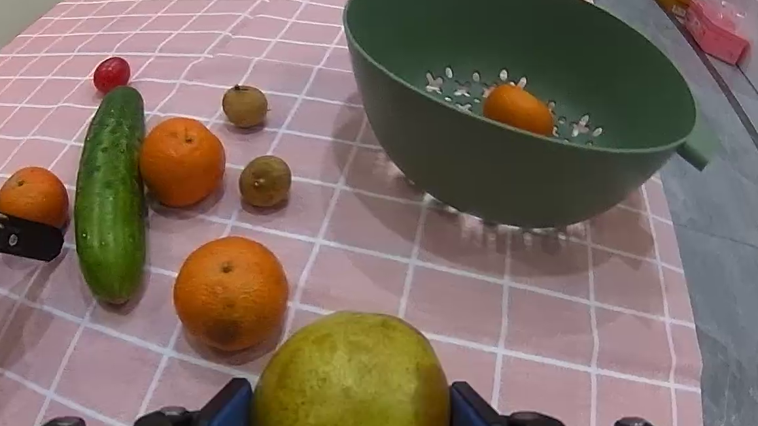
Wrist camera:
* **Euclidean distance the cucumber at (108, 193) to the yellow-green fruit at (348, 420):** 17.2 cm
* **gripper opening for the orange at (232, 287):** 4.6 cm
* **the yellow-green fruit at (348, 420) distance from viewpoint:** 11.0 cm
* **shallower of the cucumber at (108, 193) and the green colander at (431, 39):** the cucumber
